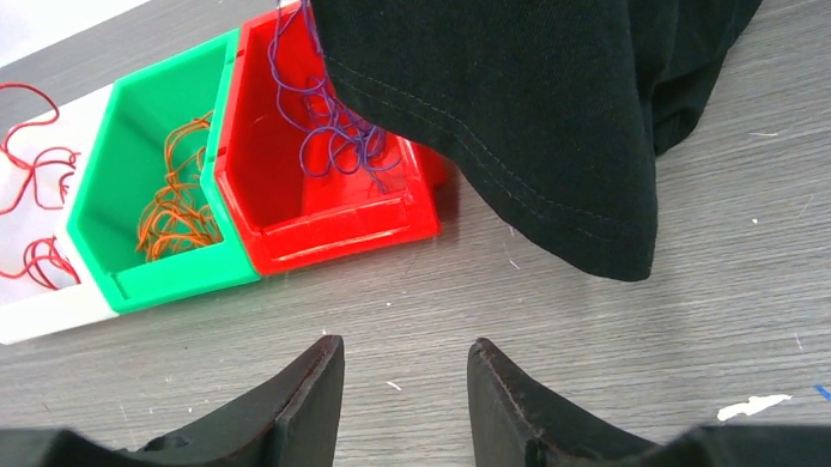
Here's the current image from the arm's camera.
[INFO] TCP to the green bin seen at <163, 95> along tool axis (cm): 29
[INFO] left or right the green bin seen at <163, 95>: left
